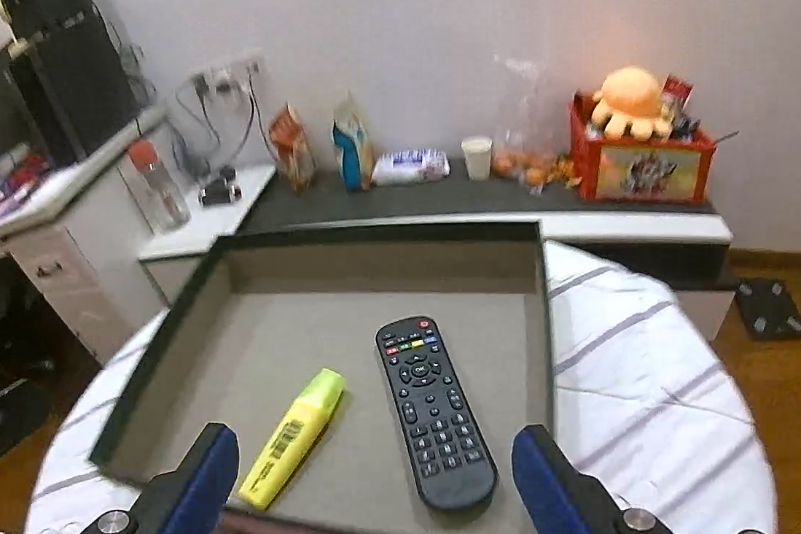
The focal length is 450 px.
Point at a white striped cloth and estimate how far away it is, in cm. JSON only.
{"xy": [637, 370], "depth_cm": 27.0}
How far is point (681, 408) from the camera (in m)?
0.241
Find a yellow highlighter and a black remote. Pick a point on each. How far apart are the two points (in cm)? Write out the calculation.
Yellow highlighter: pixel (294, 438), depth: about 27.6 cm
Black remote: pixel (433, 411), depth: about 26.8 cm
Gap across the image: about 8.9 cm
Depth gap = 27.6 - 26.8 = 0.8 cm
Straight-line distance = sqrt(gap across the image^2 + depth gap^2) = sqrt(8.9^2 + 0.8^2) = 8.9 cm
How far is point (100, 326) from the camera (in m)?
1.116
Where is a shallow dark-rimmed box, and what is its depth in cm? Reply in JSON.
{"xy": [382, 246], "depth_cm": 36.0}
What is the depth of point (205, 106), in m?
1.141
